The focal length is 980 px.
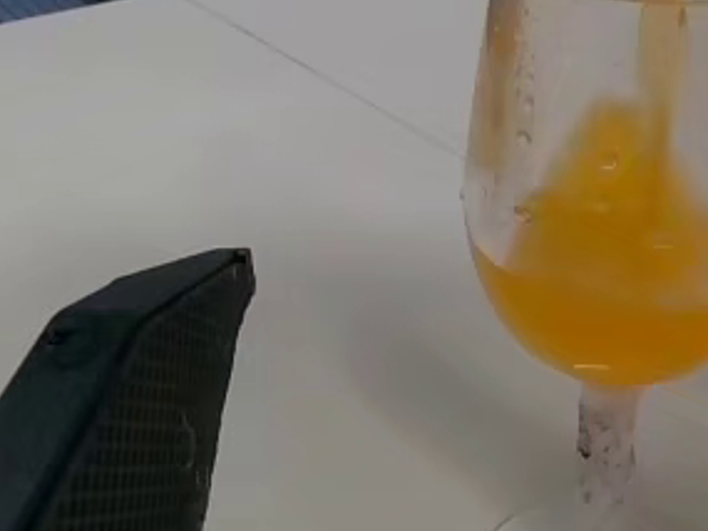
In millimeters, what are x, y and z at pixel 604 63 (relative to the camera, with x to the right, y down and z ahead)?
(44, -36, 168)

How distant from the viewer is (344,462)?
12.07 inches

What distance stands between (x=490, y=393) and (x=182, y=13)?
0.443 m

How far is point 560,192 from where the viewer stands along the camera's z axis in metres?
0.181

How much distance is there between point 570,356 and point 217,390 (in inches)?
4.58

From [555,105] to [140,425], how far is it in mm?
120

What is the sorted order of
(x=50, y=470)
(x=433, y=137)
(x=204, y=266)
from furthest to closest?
(x=433, y=137)
(x=204, y=266)
(x=50, y=470)

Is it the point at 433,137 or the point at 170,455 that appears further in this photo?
the point at 433,137

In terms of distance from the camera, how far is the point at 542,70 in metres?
0.176

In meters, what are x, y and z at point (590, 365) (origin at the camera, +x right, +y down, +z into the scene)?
(0.048, 0.020, 0.198)

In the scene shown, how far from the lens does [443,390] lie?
1.084 feet

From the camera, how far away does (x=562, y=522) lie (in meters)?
0.279

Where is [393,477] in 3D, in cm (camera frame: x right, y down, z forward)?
(1.3, 6.3, 30.0)

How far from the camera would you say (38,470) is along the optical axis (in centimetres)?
6.6

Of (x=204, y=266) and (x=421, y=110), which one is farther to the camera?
(x=421, y=110)

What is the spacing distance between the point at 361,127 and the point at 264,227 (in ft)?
0.350

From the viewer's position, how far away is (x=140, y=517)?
0.252 ft

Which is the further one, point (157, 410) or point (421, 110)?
point (421, 110)

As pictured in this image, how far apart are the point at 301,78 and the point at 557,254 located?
404mm

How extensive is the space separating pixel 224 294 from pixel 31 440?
1.20 inches

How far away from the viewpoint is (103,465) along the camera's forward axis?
0.071 metres

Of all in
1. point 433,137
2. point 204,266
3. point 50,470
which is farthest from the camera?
point 433,137

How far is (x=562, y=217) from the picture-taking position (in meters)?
0.182
